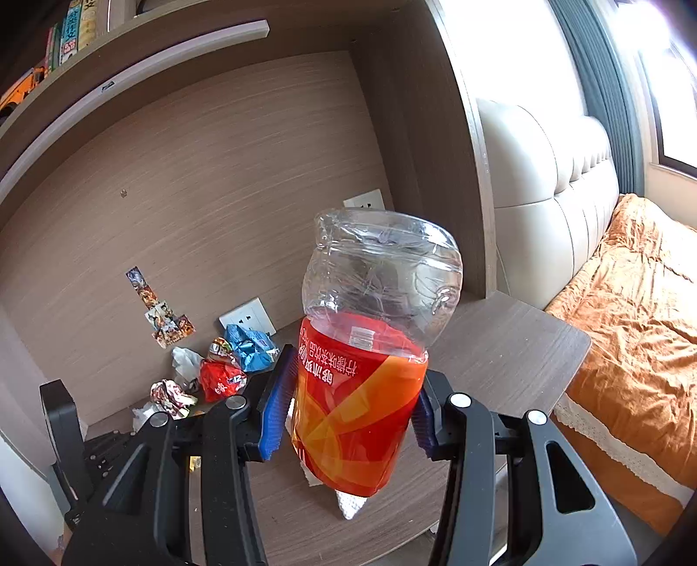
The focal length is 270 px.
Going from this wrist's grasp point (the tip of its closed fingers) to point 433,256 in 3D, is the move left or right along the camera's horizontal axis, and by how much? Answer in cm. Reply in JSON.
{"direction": "right", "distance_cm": 2.7}

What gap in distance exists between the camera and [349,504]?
0.200 m

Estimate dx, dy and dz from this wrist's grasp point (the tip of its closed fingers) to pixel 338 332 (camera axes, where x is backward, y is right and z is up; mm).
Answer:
(44, -4, 22)

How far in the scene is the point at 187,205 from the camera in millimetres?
367

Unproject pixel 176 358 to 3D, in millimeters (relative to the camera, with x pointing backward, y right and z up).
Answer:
(-413, -320, -135)

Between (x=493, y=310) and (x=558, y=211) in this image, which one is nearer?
(x=493, y=310)

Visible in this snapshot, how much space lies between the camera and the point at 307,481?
240 mm

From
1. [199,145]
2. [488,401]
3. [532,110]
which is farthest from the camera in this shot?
[532,110]

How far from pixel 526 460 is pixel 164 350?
552 millimetres

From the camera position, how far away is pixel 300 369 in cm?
9.3

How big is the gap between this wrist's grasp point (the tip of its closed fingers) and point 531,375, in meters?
0.279

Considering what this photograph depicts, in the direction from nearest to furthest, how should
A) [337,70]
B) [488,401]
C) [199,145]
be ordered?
1. [488,401]
2. [199,145]
3. [337,70]

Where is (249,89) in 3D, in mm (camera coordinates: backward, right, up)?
(-339, -166, 332)

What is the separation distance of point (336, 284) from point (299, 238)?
40.3 centimetres

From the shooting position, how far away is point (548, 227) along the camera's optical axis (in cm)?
52.8

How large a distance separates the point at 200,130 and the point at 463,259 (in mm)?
494

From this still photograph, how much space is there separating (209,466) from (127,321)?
1.612 feet

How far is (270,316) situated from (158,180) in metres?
0.327

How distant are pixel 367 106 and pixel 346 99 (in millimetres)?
45

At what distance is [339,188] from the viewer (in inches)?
18.85

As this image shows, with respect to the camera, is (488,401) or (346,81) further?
(346,81)

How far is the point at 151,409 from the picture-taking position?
12.65 inches

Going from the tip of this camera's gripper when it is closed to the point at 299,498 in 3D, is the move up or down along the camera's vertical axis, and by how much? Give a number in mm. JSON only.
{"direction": "down", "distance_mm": 194}

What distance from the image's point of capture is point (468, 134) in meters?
0.296

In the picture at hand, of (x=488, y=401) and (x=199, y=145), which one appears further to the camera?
(x=199, y=145)

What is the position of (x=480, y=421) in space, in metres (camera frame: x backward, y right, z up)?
(-0.062, 0.037, -0.038)

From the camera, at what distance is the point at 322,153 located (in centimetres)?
44.1
